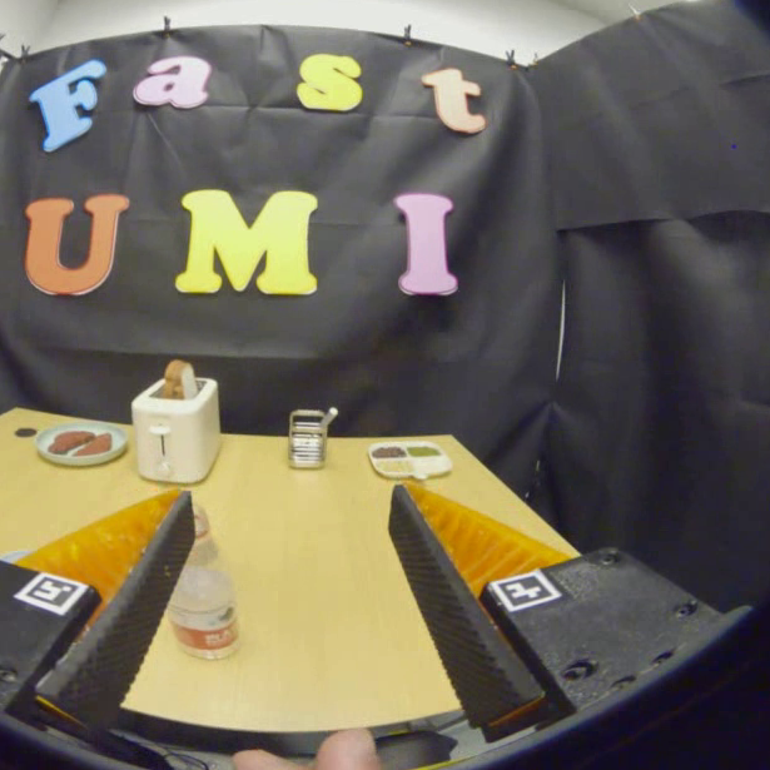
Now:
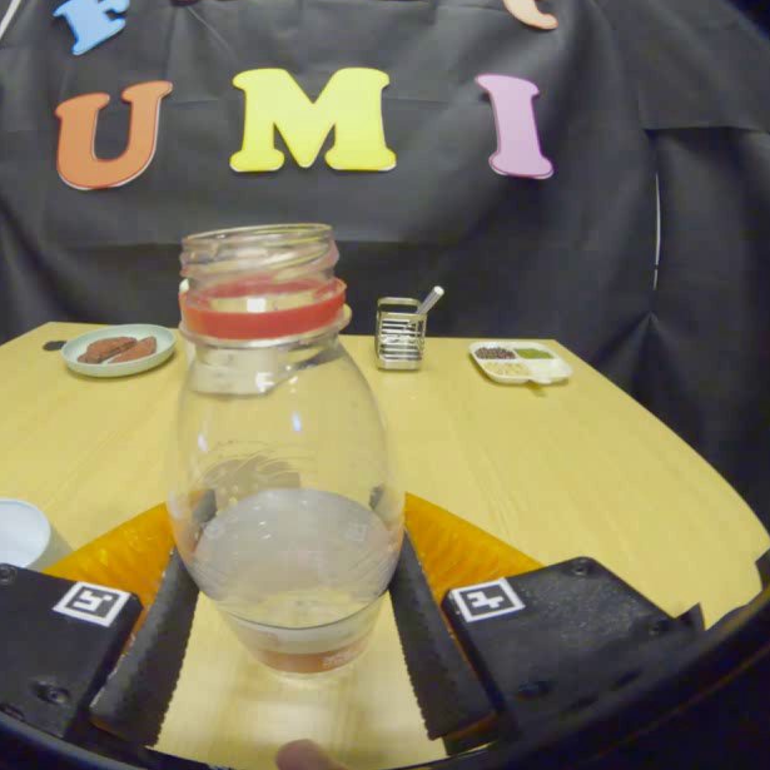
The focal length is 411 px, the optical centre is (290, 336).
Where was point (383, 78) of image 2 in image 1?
[312, 202]
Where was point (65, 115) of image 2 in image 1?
[34, 217]
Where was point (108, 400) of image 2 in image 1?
[73, 485]
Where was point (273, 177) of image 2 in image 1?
[211, 298]
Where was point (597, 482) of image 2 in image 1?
hidden
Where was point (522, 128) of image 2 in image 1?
[433, 247]
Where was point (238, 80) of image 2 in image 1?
[186, 200]
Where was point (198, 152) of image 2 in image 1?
[148, 269]
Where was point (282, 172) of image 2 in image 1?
[219, 294]
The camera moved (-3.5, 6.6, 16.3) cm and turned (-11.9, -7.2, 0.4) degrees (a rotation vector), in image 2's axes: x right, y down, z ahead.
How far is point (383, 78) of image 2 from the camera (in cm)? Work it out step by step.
Match in image 1: (312, 202)
Lens distortion: too large to triangulate
Depth by eye ~ 67.7 cm
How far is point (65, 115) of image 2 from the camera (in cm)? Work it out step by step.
Match in image 1: (34, 217)
Lens distortion: too large to triangulate
Depth by eye ~ 80.1 cm
